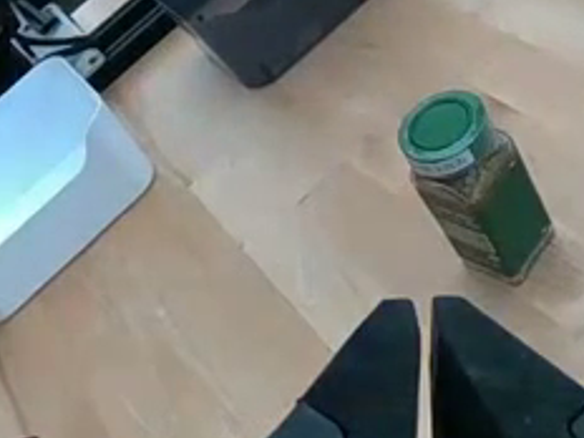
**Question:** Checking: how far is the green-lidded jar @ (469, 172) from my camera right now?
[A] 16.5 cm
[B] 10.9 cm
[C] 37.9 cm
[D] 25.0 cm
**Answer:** [C] 37.9 cm

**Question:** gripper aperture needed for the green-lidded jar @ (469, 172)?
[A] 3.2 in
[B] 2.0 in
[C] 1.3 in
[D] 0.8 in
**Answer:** [B] 2.0 in

